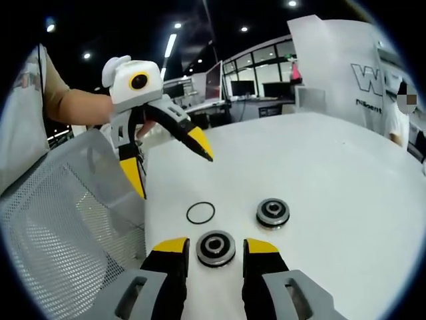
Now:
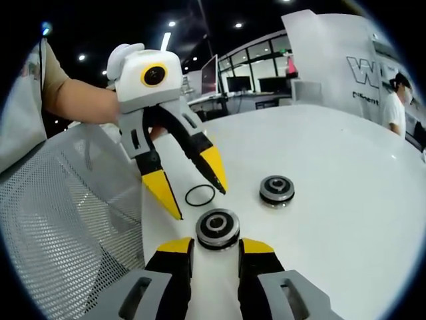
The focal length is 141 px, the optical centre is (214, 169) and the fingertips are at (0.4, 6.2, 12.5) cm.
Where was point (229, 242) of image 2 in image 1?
[226, 261]
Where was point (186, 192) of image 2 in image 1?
[187, 209]
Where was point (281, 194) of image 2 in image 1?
[276, 218]
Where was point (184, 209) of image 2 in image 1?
[185, 225]
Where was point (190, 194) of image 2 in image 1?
[190, 211]
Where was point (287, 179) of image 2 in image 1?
[283, 203]
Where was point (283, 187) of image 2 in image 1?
[279, 211]
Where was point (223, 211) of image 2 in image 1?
[221, 233]
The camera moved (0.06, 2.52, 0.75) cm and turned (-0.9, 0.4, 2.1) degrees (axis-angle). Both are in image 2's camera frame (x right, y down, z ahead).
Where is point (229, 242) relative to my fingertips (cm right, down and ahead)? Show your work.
In image 1: (226, 261)
Lens distortion: too large to triangulate
Depth ≈ 11.2 cm
Right of the camera ≈ 1.3 cm
Down from the camera ≈ 6.4 cm
Offset = (right, down, depth) − fingertips = (1.3, 6.4, 11.2) − (0.4, 6.2, 12.5) = (0.9, 0.2, -1.3) cm
Between the fingers? yes
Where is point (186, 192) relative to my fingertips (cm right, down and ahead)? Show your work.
In image 1: (187, 209)
Lens distortion: small
Corrected for the turn = (187, 209) rotated by (0.9, -0.4, -2.1) degrees = (188, 208)
Shift in y = 208 − 192 = 16 px
Pixels from centre = 208 − 169 = 39 px
Depth = (focal length × move down − pixels from centre × move ahead) ÷ shift = (141 × 2.52 − 39 × 0.75) ÷ 16 = (355.32 − 29.25) ÷ 16 = 326.07 ÷ 16 = 20.4 cm
Right of the camera ≈ -4.3 cm
Down from the camera ≈ 3.4 cm
Offset = (right, down, depth) − fingertips = (-4.3, 3.4, 20.4) − (0.4, 6.2, 12.5) = (-4.7, -2.8, 7.9) cm
Between the fingers? no
